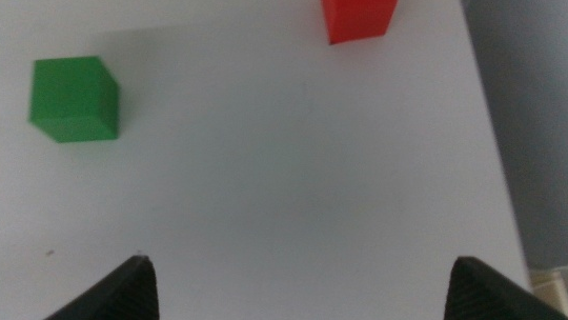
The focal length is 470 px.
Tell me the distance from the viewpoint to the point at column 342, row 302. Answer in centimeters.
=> 35.5 centimeters
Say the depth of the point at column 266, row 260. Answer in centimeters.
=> 36.3 centimeters
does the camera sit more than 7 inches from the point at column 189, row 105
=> Yes
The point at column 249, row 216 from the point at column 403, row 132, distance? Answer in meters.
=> 0.144 meters
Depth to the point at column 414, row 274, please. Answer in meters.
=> 0.362 meters
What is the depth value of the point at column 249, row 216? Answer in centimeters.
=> 37.3 centimeters
